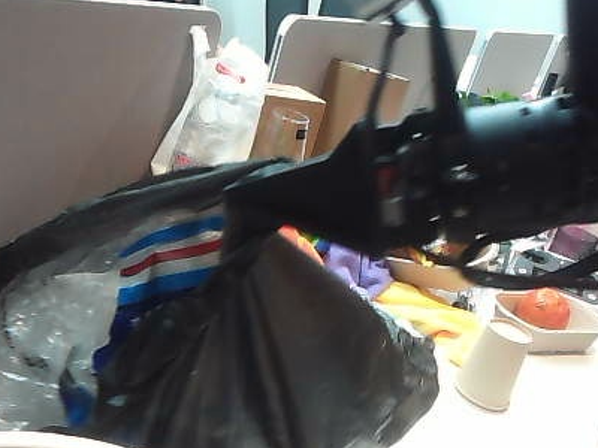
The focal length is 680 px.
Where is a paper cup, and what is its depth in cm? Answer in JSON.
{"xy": [494, 366], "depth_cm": 84.6}
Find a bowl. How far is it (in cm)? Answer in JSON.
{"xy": [564, 339], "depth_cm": 103.0}
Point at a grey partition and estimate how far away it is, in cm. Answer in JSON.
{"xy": [24, 123], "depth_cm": 77.2}
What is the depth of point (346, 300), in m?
0.377
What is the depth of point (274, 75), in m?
1.211
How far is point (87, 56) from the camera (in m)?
0.804
